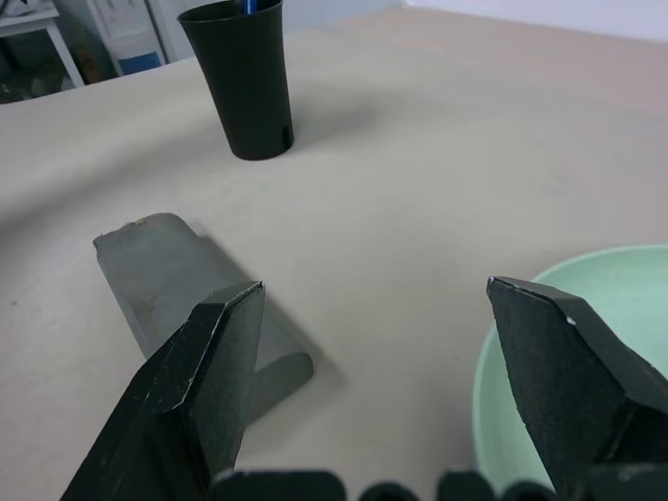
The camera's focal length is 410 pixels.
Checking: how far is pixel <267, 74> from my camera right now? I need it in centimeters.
30.3 cm
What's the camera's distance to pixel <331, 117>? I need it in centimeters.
40.4 cm
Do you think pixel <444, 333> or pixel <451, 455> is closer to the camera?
pixel <451, 455>
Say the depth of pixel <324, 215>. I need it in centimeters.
28.3 cm
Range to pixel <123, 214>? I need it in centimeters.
31.2 cm
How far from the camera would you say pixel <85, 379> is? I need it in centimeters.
20.6 cm
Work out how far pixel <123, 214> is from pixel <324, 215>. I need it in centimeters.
15.7 cm
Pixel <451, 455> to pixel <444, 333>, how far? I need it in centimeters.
5.9 cm
